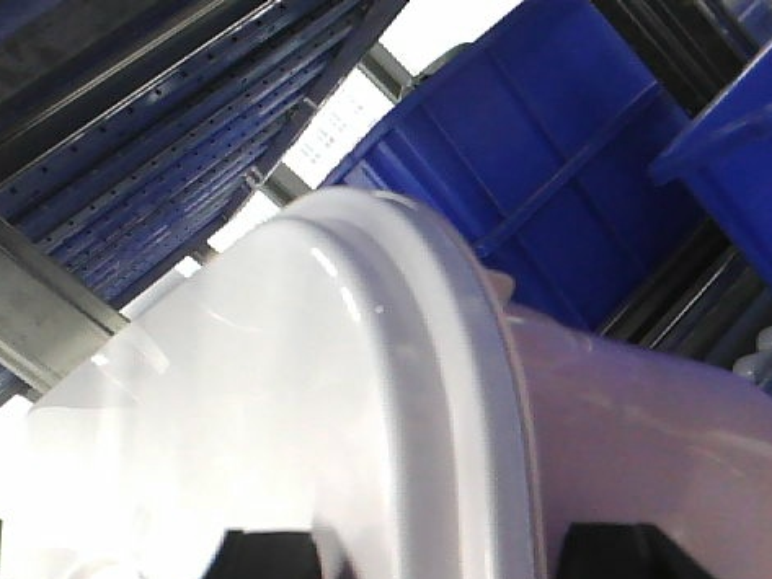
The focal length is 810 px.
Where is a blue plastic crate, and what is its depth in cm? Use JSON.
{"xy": [532, 139], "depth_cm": 83.8}
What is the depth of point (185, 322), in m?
0.172
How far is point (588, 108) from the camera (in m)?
0.854
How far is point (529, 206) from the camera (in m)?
0.821
